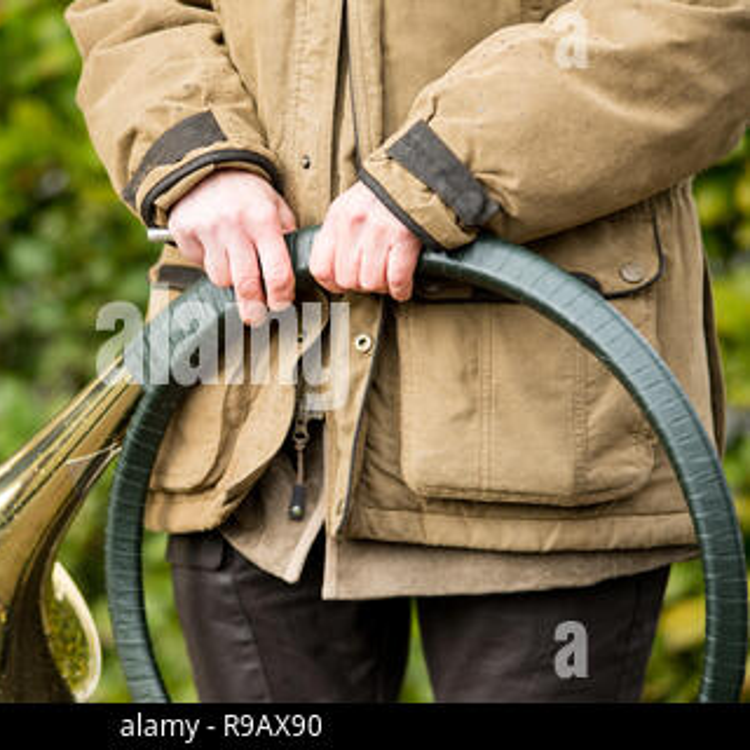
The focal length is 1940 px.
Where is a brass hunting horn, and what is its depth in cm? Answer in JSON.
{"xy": [17, 512], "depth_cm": 152.2}
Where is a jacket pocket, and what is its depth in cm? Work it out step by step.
Location: (530, 385)
Opposite edges: (430, 495), (657, 237)
Size in the image = √((657 - 430)² + (495 - 237)²) = 344 px
Actual size ≈ 24.0 cm
Depth = focal length × actual size / size in the image = 1940 × 24.0 / 344 = 135.3 cm
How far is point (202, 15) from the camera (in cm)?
150.2
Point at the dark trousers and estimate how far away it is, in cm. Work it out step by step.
Location: (376, 636)
Opposite edges: (183, 626), (648, 650)
Size in the image = √((648 - 183)² + (650 - 626)²) = 466 px
Actual size ≈ 35.2 cm
Depth = focal length × actual size / size in the image = 1940 × 35.2 / 466 = 146.5 cm
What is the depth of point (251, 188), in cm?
138.7
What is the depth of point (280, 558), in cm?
144.4
